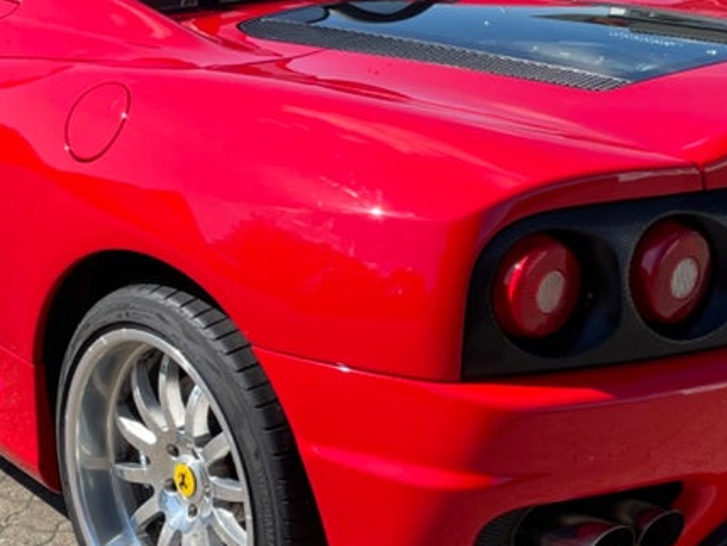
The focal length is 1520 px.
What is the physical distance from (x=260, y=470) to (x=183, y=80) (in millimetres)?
698

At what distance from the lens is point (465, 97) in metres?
2.61

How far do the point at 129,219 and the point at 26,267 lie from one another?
1.28ft

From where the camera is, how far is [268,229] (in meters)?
2.31

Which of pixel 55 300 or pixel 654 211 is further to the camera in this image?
pixel 55 300

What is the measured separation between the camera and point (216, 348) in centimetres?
241

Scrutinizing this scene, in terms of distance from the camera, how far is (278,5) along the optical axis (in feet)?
11.8

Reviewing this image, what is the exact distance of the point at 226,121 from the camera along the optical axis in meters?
2.47

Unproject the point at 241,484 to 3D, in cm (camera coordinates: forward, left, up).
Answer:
(247, 20, -34)

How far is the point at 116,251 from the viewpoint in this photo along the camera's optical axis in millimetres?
2651

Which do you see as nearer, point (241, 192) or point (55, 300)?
point (241, 192)

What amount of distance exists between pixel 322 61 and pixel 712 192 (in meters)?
0.86

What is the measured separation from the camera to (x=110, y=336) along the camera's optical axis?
2644 millimetres

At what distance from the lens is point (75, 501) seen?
2892mm

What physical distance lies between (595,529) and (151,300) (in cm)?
82

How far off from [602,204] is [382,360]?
1.30 ft

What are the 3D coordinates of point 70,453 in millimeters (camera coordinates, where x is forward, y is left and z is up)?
(2848, 550, -338)

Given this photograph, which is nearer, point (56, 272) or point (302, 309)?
point (302, 309)

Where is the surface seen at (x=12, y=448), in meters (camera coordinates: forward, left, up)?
(3.08, 0.71, -0.36)

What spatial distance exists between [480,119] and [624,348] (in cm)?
44

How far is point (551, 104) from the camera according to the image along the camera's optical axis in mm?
2564
